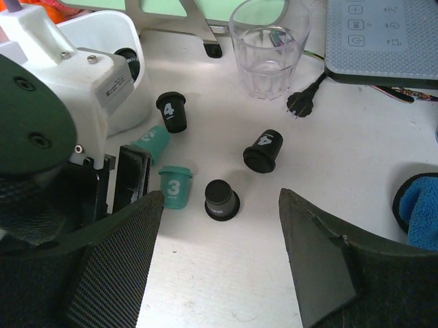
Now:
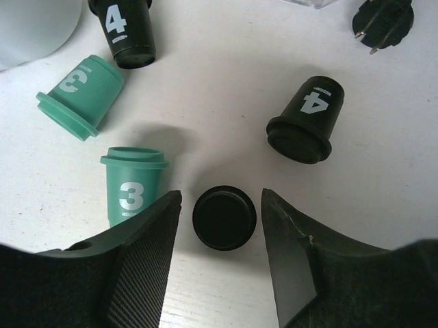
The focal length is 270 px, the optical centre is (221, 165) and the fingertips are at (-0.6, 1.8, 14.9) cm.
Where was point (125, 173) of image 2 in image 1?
[171, 176]
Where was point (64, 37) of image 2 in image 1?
[141, 119]
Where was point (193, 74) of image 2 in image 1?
[205, 134]
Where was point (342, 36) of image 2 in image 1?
[282, 112]
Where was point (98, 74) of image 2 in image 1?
[159, 133]
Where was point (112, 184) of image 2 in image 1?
[164, 182]
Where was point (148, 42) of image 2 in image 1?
[183, 119]
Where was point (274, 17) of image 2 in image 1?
[247, 105]
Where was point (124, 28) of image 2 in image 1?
[172, 112]
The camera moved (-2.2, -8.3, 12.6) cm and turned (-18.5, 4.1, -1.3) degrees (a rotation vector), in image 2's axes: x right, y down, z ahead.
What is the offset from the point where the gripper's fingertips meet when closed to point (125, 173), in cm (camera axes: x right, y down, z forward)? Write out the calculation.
Match in image 1: (171, 176)
Lens distortion: small
Corrected for the turn = (171, 176) rotated by (18.5, -4.1, 1.3) degrees = (149, 85)
Parallax in y = 85 - 173 = -88 px
Pixels from centre = 85 - 165 = -80 px
Depth = (focal length · move down - pixels from centre · move ahead) / parallax = (270 · (-8.3) - (-80) · 12.6) / (-88) = (-2241 - (-1008)) / (-88) = -1233 / (-88) = 14.0 cm
Right of the camera = (x - centre x) · depth / focal length = (125 - 221) · 14.0 / 270 = -5.0 cm
Down from the camera = (y - centre y) · depth / focal length = (173 - 165) · 14.0 / 270 = 0.4 cm
From the fingertips = (right, down, depth) - fingertips = (-5.0, 0.4, 14.0) - (-0.6, 1.8, 14.9) = (-4.4, -1.4, -0.9) cm
Is that point where the fingertips would close? maybe
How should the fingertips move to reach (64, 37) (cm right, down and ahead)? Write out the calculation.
Match in image 1: (141, 119)
Lens distortion: small
Corrected for the turn = (141, 119) rotated by (18.5, -4.1, 1.3) degrees = (110, 15)
Parallax in x = 110 - 64 = 46 px
Pixels from centre = 110 - 221 = -111 px
Depth = (focal length · move right - pixels from centre · move ahead) / parallax = (270 · (-2.2) - (-111) · 12.6) / 46 = (-594 - (-1398.6)) / 46 = 804.6 / 46 = 17.5 cm
Right of the camera ≈ -10.3 cm
Down from the camera ≈ -8.5 cm
From the fingertips = (right, down, depth) - fingertips = (-10.3, -8.5, 17.5) - (-0.6, 1.8, 14.9) = (-9.7, -10.3, 2.6) cm
Is that point where the fingertips would close? no
